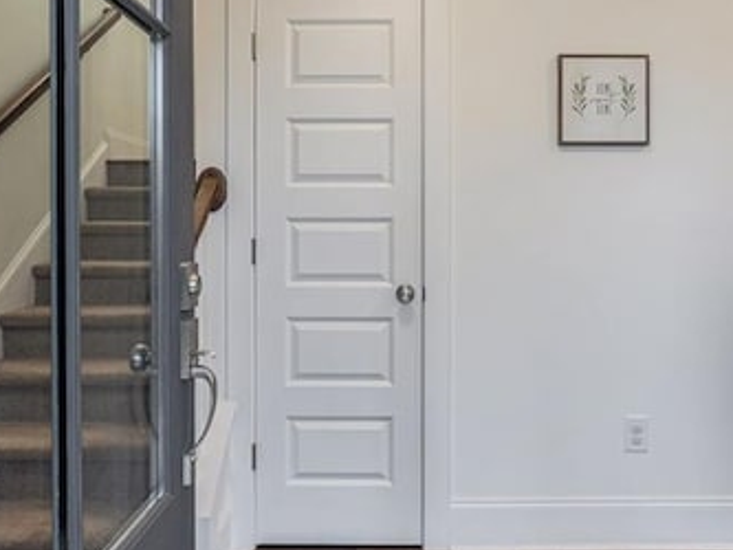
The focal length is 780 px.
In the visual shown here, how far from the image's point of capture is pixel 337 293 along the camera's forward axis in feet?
9.26

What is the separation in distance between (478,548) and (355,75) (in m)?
1.74

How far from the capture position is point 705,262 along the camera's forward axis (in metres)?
2.75

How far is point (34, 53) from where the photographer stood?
2.91 feet

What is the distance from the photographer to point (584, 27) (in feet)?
8.88

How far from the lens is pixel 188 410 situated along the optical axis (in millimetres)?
1214

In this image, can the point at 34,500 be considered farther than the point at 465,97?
No

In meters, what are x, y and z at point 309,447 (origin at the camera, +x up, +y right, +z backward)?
(-0.62, -0.20, -2.86)

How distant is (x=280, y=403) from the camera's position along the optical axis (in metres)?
2.85

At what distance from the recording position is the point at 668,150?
2.73m

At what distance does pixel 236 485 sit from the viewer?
2.86 m

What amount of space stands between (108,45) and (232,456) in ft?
6.80

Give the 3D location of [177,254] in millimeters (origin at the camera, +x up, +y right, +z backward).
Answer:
(32, -276, -1152)

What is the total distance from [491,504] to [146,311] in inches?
79.8

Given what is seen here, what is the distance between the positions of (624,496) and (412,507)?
0.75 meters

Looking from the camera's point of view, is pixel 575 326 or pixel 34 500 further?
pixel 575 326

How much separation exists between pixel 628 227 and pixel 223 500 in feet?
5.55

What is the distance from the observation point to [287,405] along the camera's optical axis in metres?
2.85

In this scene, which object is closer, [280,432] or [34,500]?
[34,500]

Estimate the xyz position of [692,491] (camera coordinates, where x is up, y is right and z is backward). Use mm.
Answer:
(-768, 1163, -2800)

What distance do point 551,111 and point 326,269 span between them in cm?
98
